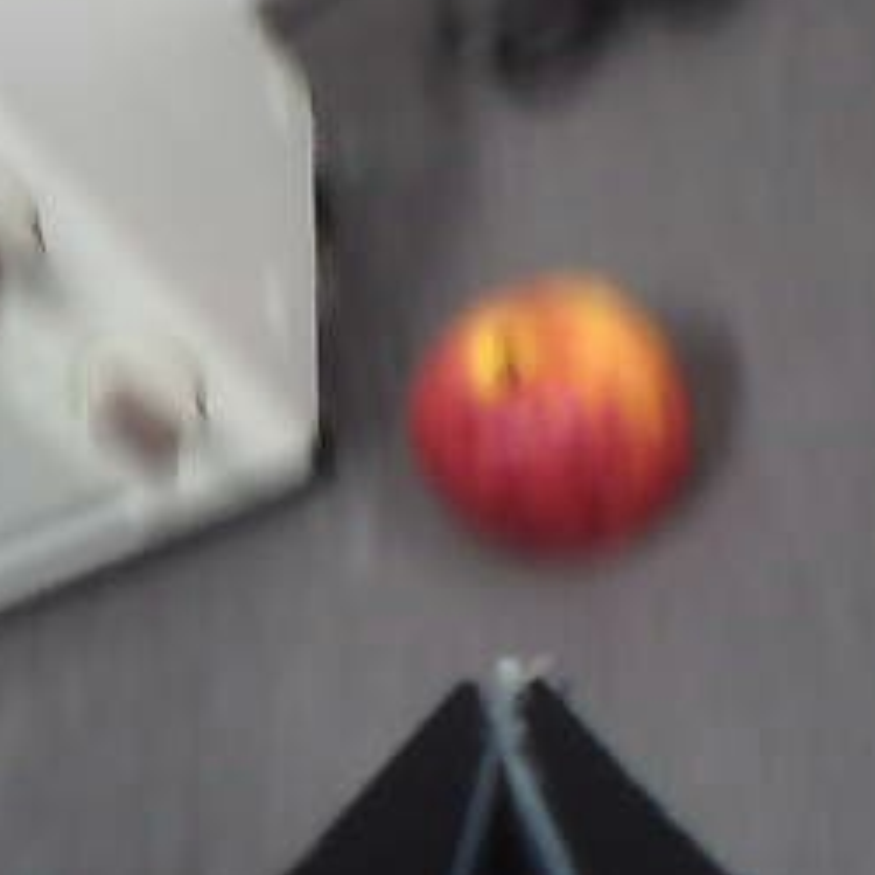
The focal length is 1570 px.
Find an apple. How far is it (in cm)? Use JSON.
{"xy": [544, 400], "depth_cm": 40.6}
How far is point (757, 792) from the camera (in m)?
0.38
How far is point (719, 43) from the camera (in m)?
0.57
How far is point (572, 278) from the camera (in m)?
0.53
